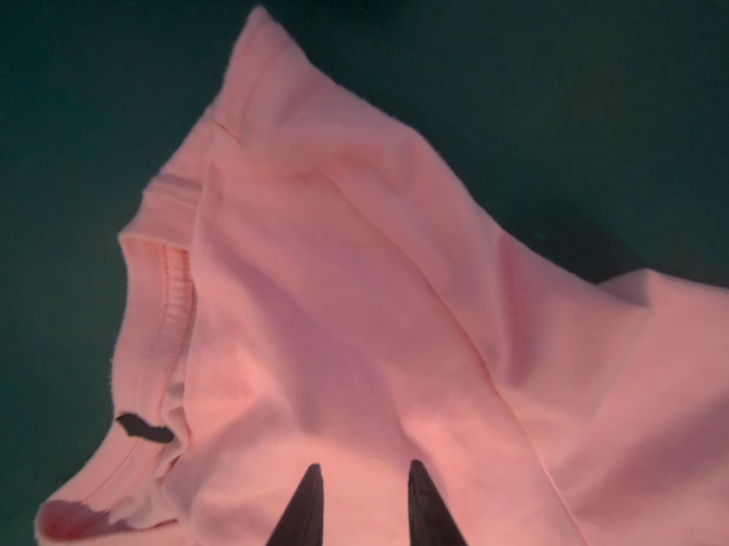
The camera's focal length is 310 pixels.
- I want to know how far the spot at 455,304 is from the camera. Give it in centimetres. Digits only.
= 11.7
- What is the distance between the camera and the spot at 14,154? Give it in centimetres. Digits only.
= 12.4
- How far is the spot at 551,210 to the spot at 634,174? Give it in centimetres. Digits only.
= 3.1
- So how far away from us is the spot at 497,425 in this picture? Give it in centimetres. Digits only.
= 12.2
